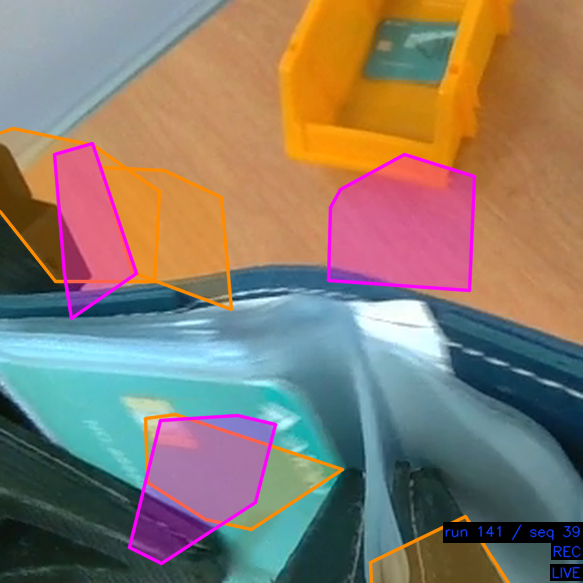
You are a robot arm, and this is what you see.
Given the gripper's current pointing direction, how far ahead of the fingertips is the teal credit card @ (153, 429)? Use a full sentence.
The forward offset of the teal credit card @ (153, 429) from the gripper's fingertips along the tool axis is 1.0 cm.

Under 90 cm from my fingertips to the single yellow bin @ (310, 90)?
Yes

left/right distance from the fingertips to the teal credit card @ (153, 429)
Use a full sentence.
The left/right displacement of the teal credit card @ (153, 429) relative to the tool tip is 3.4 cm left.

